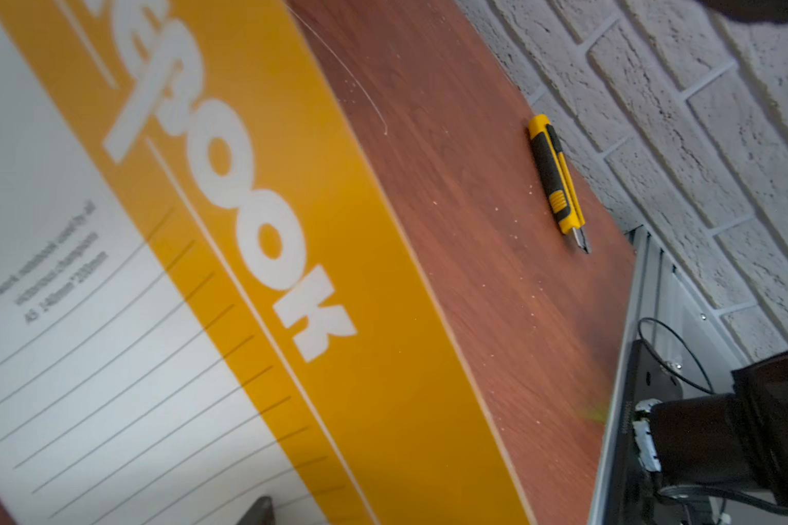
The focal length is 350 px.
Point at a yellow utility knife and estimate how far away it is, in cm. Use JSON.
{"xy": [555, 177], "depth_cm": 34.5}
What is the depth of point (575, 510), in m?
0.225
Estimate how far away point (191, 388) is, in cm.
9.5
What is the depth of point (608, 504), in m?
0.241
